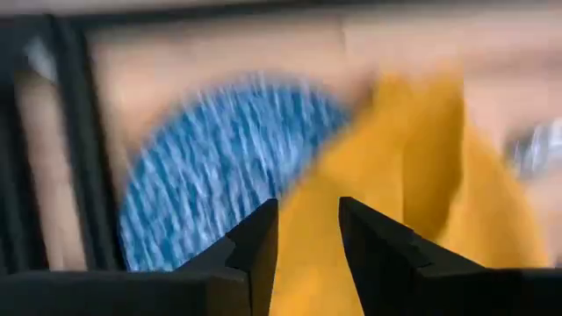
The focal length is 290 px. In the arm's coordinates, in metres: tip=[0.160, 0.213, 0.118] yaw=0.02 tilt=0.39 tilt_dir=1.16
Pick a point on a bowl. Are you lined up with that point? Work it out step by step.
Bowl: at (203, 185)
Spot straight below the gripper: (270, 184)
Offset right in the picture ≈ -0.053 m
Offset up in the picture ≈ -0.001 m
Picture right, in the arm's axes = (cos(yaw), sin(yaw)) = (cos(0.02), sin(0.02)) = (1.000, 0.020)
Picture up, in the arm's axes = (-sin(yaw), cos(yaw)) = (-0.020, 1.000)
Move = offset right · picture right + offset up · picture up = -0.053 · (1.000, 0.020) + (-0.001) · (-0.020, 1.000) = (-0.053, -0.002) m
New position = tip + move = (0.160, 0.213) + (-0.053, -0.002) = (0.107, 0.211) m
Distance to move = √((-0.053)² + (-0.002)²) = 0.053 m
Lined up (within 0.02 m)? 0.053 ≥ 0.02, so no
